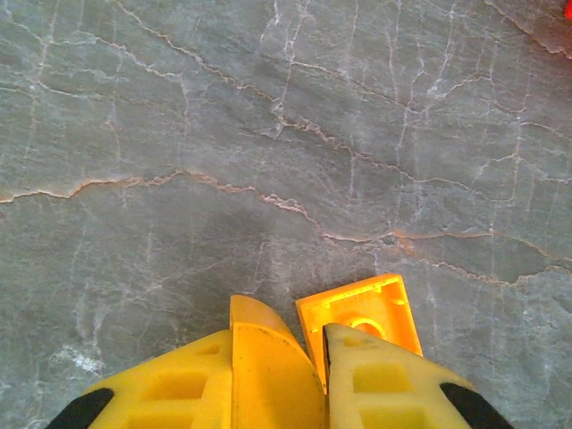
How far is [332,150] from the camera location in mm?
118

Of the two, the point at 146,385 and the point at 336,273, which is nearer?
the point at 146,385

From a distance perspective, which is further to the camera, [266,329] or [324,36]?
[324,36]

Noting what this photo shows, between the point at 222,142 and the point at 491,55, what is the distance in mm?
107

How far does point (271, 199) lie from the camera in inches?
4.48

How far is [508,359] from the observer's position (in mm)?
122

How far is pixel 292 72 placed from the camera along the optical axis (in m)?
0.119

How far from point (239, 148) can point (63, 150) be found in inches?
2.09

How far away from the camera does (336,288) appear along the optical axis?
4.50 inches

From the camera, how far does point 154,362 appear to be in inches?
2.82

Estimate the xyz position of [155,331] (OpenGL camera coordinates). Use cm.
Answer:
(-3.8, -3.5, -10.5)

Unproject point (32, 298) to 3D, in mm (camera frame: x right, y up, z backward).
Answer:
(-72, -24, -101)

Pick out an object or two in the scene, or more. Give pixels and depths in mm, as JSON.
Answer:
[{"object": "yellow wedge lego", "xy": [264, 358], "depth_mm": 75}, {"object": "yellow block", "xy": [357, 308], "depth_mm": 110}]

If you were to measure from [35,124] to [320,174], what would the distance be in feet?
0.292

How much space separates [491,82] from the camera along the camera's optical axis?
0.428ft

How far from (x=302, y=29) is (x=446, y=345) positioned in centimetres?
11.9

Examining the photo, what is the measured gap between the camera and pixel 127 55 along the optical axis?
0.111m

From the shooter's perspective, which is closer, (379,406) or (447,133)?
(379,406)
